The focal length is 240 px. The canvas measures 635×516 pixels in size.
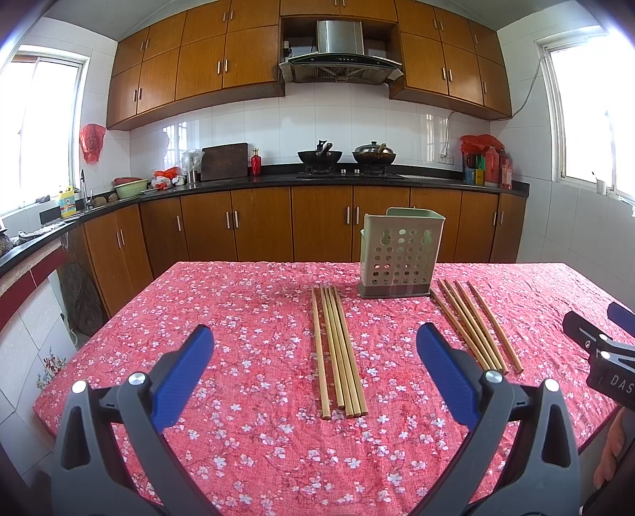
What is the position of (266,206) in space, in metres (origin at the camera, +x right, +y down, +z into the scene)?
(-0.315, -0.332, 1.480)

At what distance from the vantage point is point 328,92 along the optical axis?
1.707 metres

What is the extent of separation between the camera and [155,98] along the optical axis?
4.313 ft

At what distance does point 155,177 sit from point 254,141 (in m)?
0.963

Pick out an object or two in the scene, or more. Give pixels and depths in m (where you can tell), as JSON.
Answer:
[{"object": "black countertop", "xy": [437, 183], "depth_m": 1.440}, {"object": "dark cutting board", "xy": [224, 162], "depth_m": 1.833}, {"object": "red bottle", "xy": [256, 163], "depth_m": 1.834}, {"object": "steel range hood", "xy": [340, 52]}]

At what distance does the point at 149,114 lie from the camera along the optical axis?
1.439 metres

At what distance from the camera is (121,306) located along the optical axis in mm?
1221

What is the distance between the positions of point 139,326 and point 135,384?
1.122ft

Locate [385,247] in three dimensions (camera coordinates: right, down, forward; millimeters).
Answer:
(107, -19, 372)

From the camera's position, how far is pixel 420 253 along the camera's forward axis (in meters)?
0.377

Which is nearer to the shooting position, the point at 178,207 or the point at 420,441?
the point at 420,441

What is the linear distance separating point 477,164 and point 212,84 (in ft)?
7.581

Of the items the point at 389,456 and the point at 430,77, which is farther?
the point at 430,77

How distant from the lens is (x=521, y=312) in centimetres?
32.5

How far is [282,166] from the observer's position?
191.9 cm

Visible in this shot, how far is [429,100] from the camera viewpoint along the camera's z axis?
156.9 centimetres

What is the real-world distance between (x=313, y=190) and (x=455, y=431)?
142.6 centimetres

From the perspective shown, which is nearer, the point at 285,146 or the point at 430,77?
the point at 430,77
